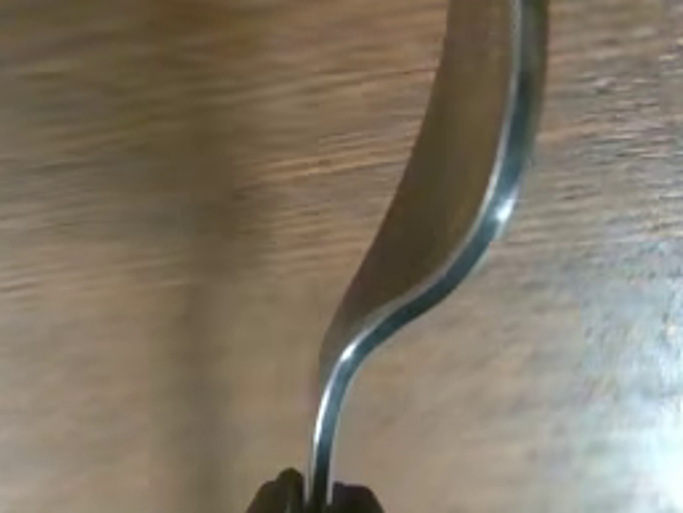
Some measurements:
Find the depth of the spot at pixel (221, 370). Report lengths in centimeters. No need to be exact. -> 13
What's the camera depth reading for the spot at pixel (676, 285)? Report lengths in centimeters. No need to be exact. -> 11
distance camera the spot at pixel (285, 19)
Report lengths in centimeters. No need to be exact. -> 10
depth of the spot at pixel (530, 450)
Report lengths in centimeters. No need to be exact. -> 13
